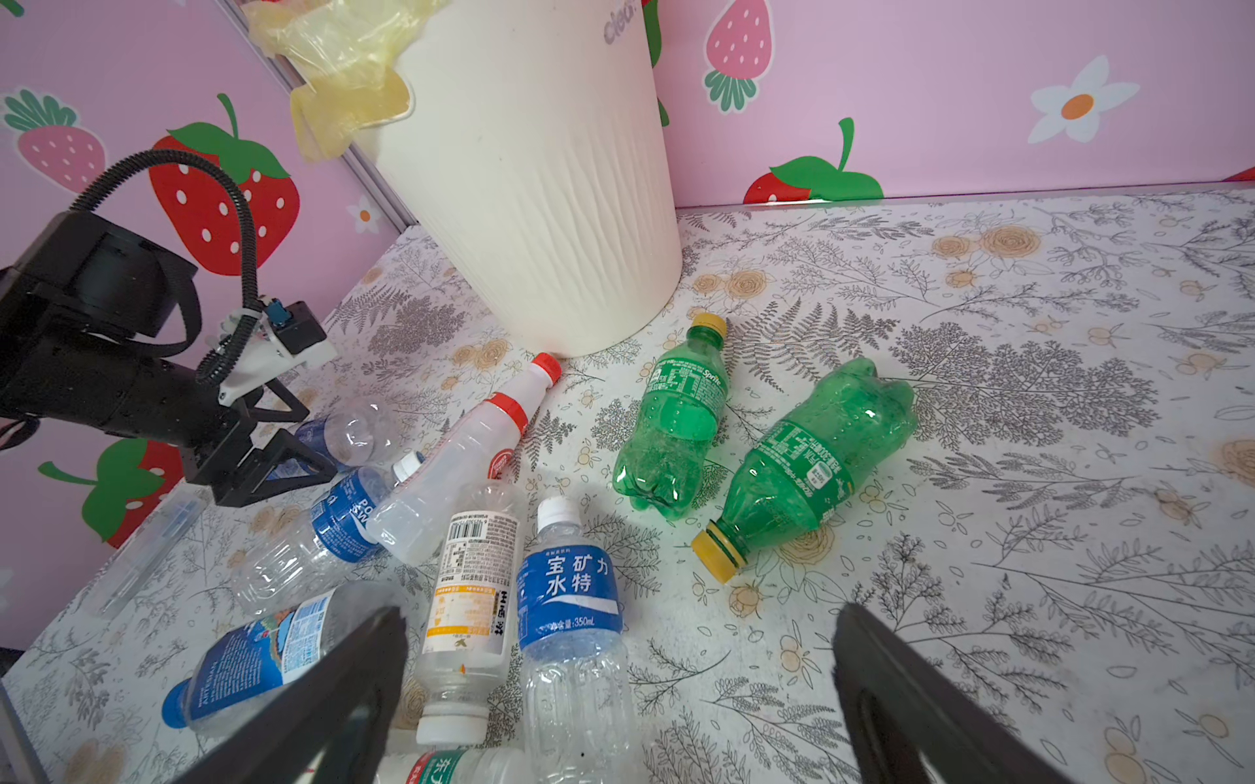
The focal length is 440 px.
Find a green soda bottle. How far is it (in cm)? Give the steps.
Pixel: (821, 450)
Edge pixels: (705, 564), (893, 381)
Span in pixels = √((893 − 705)² + (564 − 381)²) = 262 px
True span ≈ 15.7 cm
Depth = focal length × true span ÷ span in pixels = 440 × 15.7 ÷ 262 = 26.4 cm
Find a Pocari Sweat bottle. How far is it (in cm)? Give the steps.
Pixel: (577, 690)
Edge pixels: (522, 650), (619, 635)
Span in pixels = √((619 − 522)² + (650 − 635)²) = 98 px
True span ≈ 5.6 cm
Depth = focal length × true span ÷ span in pixels = 440 × 5.6 ÷ 98 = 25.1 cm
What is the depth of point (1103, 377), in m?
0.288
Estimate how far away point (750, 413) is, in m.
0.358
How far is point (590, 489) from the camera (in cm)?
36.5
